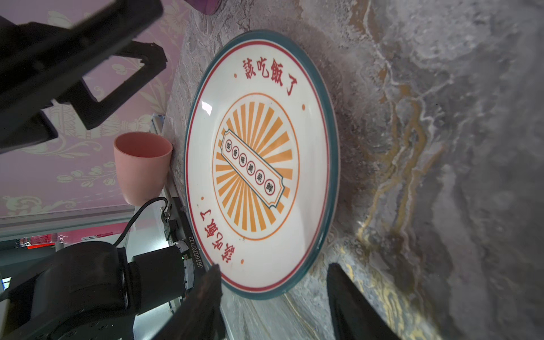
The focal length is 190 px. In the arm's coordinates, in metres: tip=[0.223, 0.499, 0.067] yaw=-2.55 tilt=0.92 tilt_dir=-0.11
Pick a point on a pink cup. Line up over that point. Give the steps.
Pink cup: at (141, 168)
Where the gripper would land: (303, 259)
Gap right in the image ≈ -0.271 m
Gap up in the image ≈ 0.063 m
Image right, in the arm's axes = (cos(yaw), sin(yaw)) = (cos(-2.55), sin(-2.55)) = (-0.830, -0.558)
Image up, in the arm's axes = (-sin(yaw), cos(yaw)) = (0.558, -0.830)
Move = gap right × image right + gap up × image up = -0.271 × (-0.830, -0.558) + 0.063 × (0.558, -0.830) = (0.260, 0.099) m
Goal = tip + move = (0.223, 0.499) + (0.260, 0.099) = (0.483, 0.598) m
Length of the move = √(0.260² + 0.099²) = 0.278 m
Lined up before the move (within 0.02 m)? 0.278 ≥ 0.02, so no
